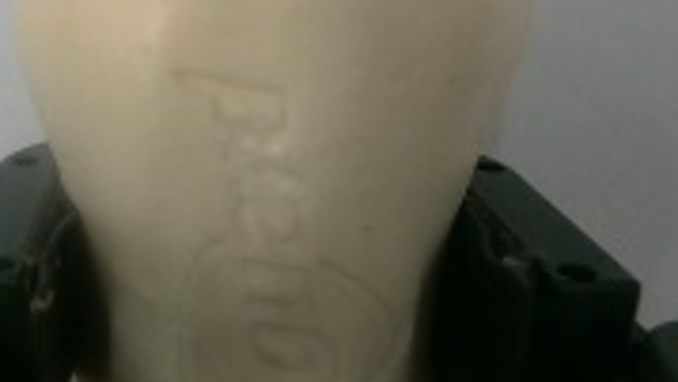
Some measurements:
Q1. Can you tell me which is farther away, the spot at (600, 213) or the spot at (145, 156)?
A1. the spot at (600, 213)

Q2. Of the two, the spot at (543, 141) and the spot at (585, 353), which one is farther back?
A2. the spot at (543, 141)

Q3. Give me the depth of the spot at (528, 202).
A3. around 9.0 centimetres

Q4. Taking depth into account, what's the distance between the spot at (463, 172) and the spot at (285, 183)?
A4. around 2.1 centimetres

Q5. At what distance from the camera does the spot at (463, 172) appear?
A5. around 8.2 centimetres

Q6. What's the depth to the spot at (285, 183)?
A6. around 6.8 centimetres

